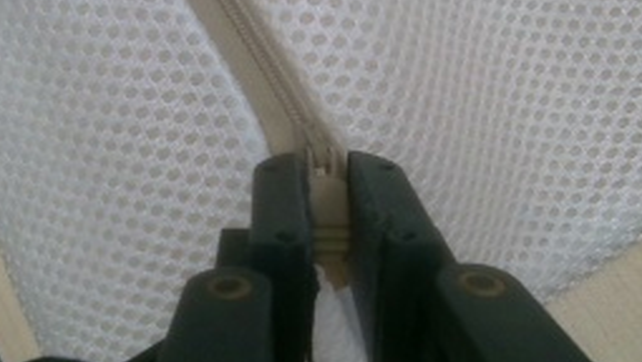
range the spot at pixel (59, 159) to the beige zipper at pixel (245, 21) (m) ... 0.05
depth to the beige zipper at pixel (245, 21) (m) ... 0.10
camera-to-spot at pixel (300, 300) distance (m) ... 0.08
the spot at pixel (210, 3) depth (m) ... 0.10
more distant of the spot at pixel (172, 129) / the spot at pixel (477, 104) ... spot at pixel (477, 104)
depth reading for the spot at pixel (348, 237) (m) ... 0.09
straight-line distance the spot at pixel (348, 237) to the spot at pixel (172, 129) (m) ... 0.04
